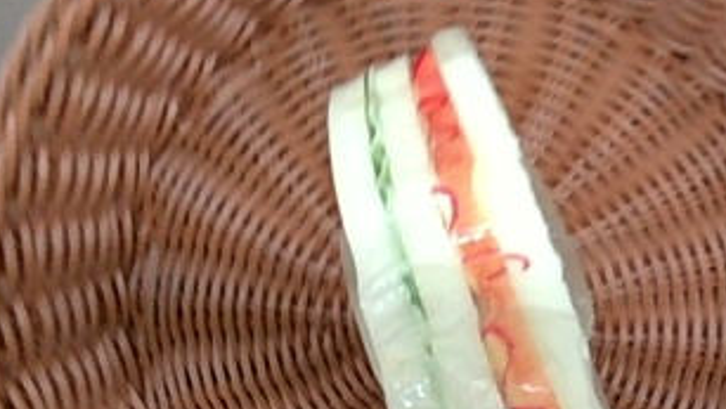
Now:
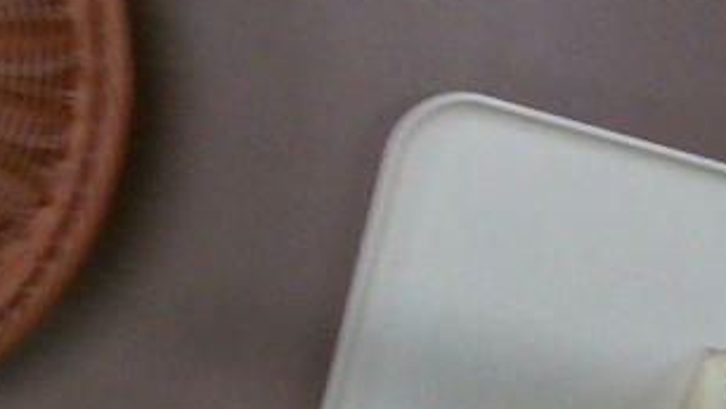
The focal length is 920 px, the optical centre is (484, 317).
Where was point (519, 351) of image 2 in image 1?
out of view
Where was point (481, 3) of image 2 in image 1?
out of view
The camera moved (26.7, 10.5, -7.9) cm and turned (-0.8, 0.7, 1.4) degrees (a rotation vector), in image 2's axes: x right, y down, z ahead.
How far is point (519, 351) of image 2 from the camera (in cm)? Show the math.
Same point in image 1: out of view, so can't triangulate
Estimated depth ≈ 41.4 cm
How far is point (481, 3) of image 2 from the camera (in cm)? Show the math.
Same point in image 1: out of view, so can't triangulate
Estimated depth ≈ 38.9 cm
